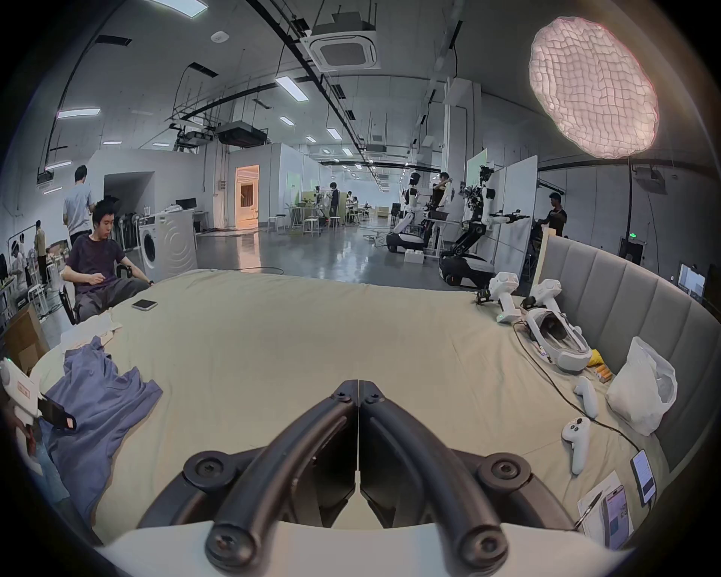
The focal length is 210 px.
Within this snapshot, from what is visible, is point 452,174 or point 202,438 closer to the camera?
point 202,438

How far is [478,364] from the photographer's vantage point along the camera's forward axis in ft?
1.550

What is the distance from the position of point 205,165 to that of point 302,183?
350.6 cm

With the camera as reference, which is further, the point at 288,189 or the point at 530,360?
the point at 288,189

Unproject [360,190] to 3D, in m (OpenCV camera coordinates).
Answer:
(-0.015, -3.045, 6.168)

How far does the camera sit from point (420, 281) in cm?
257.2

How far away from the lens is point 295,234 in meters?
5.332

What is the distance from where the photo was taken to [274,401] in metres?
0.344

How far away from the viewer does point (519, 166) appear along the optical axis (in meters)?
2.044

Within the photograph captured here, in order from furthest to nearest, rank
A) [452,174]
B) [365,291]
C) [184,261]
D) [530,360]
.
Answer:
[452,174], [184,261], [365,291], [530,360]

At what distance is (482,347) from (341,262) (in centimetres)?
280.6

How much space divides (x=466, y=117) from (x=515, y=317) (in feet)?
20.829

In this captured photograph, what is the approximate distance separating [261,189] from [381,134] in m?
4.407

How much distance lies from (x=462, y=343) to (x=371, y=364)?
0.280 meters

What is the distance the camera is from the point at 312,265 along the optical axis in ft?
9.842

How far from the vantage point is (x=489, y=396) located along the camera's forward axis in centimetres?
36.8

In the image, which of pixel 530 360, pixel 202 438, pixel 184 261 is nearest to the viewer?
pixel 202 438

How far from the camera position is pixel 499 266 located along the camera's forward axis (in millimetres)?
2778

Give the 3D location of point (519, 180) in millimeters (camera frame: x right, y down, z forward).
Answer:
(2120, -1446, 2097)

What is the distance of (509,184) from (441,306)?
2953 mm

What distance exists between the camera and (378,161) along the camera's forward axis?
6.126 metres

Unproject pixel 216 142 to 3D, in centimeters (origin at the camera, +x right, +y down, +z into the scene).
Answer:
(-469.2, -474.7, 479.9)

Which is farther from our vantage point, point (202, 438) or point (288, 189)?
point (288, 189)
